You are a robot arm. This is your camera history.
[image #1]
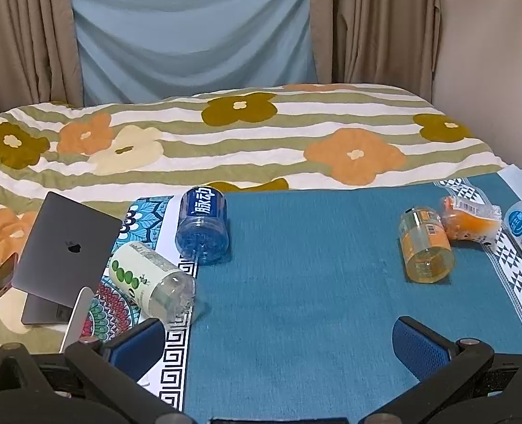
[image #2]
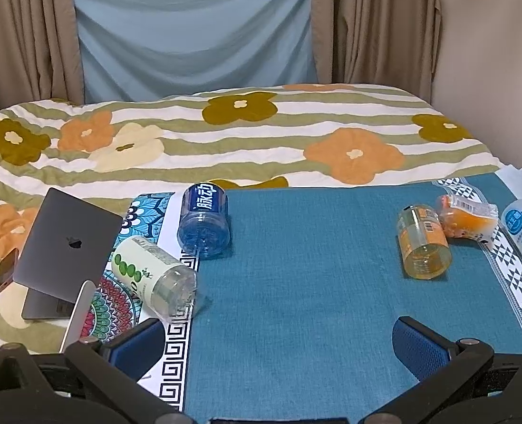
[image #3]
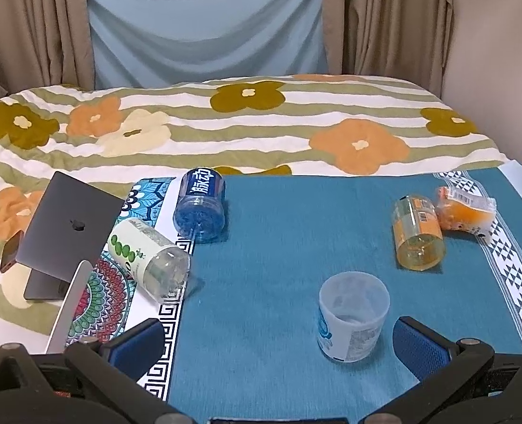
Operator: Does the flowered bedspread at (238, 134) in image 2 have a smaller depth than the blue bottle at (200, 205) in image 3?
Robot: no
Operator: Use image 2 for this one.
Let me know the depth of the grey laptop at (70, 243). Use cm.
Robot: 68 cm
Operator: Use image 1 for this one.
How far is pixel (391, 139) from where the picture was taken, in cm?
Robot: 104 cm
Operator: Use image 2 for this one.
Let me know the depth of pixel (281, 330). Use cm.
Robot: 36 cm
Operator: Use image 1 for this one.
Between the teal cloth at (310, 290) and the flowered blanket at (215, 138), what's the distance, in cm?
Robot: 78 cm
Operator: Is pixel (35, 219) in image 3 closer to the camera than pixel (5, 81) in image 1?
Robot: yes
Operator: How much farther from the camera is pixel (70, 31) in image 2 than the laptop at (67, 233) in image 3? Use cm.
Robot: 64 cm
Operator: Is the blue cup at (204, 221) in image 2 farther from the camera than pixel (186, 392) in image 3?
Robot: yes
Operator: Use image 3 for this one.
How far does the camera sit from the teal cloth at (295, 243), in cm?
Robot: 45 cm
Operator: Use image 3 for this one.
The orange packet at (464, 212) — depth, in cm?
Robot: 41 cm
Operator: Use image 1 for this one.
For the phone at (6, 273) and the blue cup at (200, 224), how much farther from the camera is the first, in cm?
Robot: 27 cm
